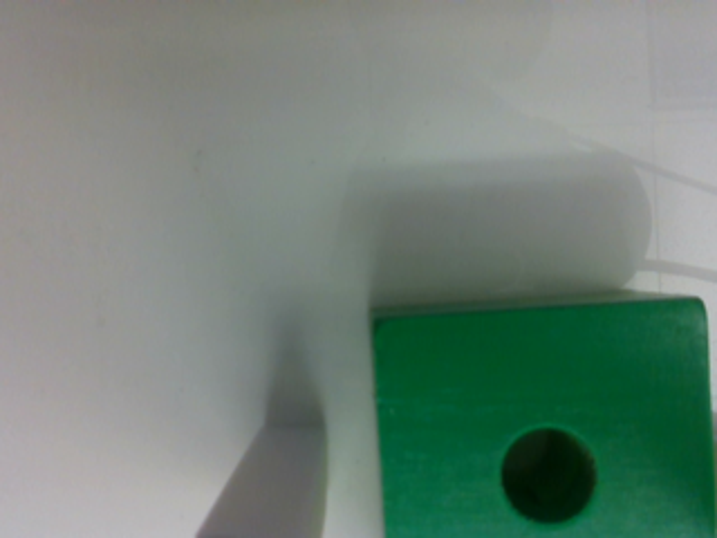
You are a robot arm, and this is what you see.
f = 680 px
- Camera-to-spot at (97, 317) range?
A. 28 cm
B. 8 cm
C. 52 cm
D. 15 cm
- D
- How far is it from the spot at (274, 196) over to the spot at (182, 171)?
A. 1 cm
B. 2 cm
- B
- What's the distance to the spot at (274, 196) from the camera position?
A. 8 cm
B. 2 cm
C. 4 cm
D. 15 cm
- D
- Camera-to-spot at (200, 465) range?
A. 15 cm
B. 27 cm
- A
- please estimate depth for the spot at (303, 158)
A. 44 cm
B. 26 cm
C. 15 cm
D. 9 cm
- C
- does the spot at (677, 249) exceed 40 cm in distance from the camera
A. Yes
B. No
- B
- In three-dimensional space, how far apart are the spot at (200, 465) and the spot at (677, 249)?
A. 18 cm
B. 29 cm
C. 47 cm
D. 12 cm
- D
